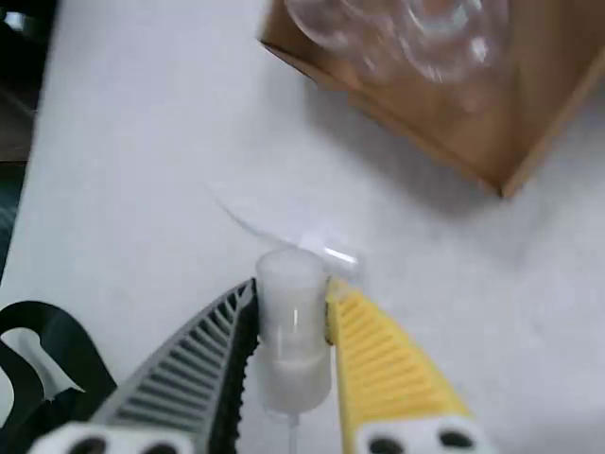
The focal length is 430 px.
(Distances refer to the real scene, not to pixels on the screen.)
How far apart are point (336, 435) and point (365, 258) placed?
132 mm

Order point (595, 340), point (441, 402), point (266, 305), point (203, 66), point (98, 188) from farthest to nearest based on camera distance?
1. point (98, 188)
2. point (203, 66)
3. point (595, 340)
4. point (266, 305)
5. point (441, 402)

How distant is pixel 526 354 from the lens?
0.818ft

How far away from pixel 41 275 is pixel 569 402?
47.1cm

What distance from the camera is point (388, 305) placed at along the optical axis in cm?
28.4

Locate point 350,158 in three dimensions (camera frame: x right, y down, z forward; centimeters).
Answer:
(3.1, -4.5, 28.5)

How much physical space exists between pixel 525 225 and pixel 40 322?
0.434 metres

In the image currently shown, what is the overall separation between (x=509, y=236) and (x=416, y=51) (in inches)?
4.83

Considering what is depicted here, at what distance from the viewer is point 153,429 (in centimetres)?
7.7

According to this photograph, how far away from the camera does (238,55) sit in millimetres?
311

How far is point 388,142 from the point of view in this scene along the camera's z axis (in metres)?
0.272

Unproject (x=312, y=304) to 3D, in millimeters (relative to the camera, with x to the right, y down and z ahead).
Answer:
(3, 22, 121)

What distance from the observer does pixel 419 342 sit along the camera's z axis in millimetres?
276

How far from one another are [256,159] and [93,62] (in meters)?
0.185

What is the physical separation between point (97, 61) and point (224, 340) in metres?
0.355

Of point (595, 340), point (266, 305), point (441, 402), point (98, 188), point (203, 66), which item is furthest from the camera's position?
point (98, 188)

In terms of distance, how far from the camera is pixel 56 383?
0.433 metres

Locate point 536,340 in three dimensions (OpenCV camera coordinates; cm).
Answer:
(13.4, 6.6, 24.7)

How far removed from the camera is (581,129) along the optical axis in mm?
226

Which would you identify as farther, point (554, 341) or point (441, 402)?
point (554, 341)

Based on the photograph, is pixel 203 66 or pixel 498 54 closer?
pixel 498 54

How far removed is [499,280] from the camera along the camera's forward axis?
0.252 metres

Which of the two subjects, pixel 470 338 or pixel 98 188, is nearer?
pixel 470 338
